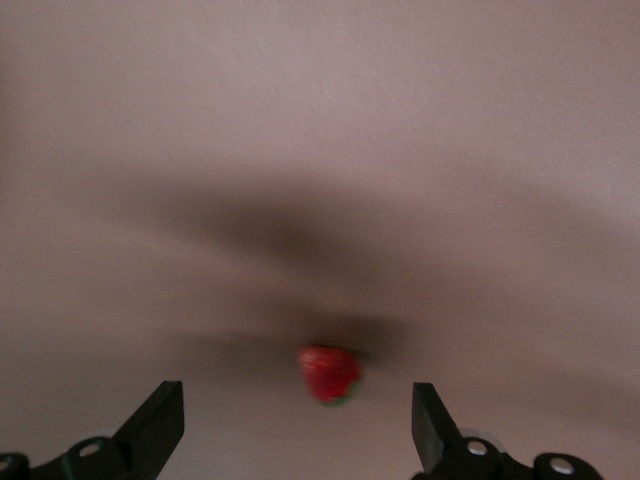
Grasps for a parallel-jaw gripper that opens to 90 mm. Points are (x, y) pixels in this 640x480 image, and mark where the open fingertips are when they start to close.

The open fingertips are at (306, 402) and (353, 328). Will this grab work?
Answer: Yes

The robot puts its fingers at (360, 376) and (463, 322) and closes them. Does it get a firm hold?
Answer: No

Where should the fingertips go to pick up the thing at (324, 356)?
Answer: [[286, 370], [377, 358]]

